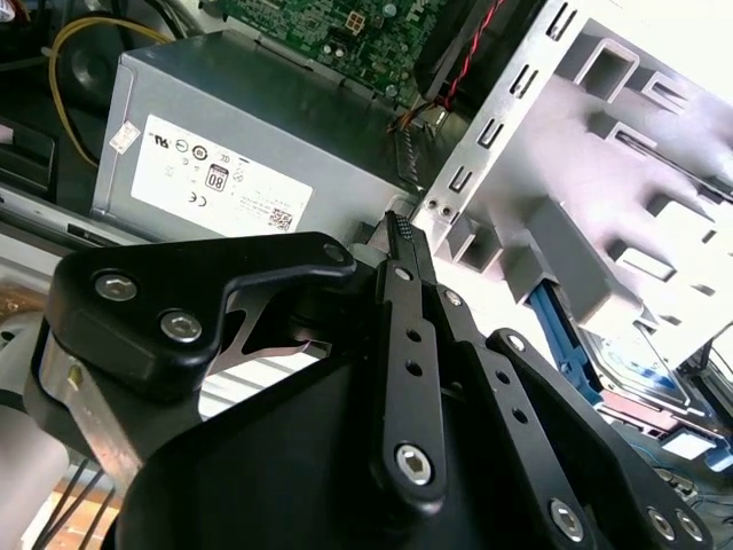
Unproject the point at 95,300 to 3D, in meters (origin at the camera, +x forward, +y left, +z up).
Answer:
(0.071, 0.042, -0.004)

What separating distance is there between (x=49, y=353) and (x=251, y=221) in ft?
0.480

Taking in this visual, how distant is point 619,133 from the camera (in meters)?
0.315

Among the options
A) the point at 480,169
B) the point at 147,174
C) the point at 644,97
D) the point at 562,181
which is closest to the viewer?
the point at 480,169

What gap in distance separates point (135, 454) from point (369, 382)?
0.125 feet

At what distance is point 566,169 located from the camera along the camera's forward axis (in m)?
0.353

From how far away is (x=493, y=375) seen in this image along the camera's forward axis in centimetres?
9.2

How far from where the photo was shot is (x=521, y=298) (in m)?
0.372

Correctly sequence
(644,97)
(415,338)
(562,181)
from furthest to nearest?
(562,181) > (644,97) > (415,338)

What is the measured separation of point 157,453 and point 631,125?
37.6cm

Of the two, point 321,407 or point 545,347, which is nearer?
point 321,407

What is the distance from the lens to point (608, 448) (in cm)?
8.6

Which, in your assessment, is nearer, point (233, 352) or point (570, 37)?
point (233, 352)

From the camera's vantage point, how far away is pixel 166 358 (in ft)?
0.222

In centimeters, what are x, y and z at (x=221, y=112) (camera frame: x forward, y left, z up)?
(19.3, 6.1, 6.8)

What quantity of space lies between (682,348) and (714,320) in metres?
0.040

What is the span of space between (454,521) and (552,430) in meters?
0.041

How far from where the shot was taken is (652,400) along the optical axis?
0.932 feet

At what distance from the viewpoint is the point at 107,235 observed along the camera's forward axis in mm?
216

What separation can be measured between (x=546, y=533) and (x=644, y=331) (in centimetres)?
37.2

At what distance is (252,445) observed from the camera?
64 mm

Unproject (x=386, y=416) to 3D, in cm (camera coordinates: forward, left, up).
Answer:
(6.9, -0.3, -2.2)
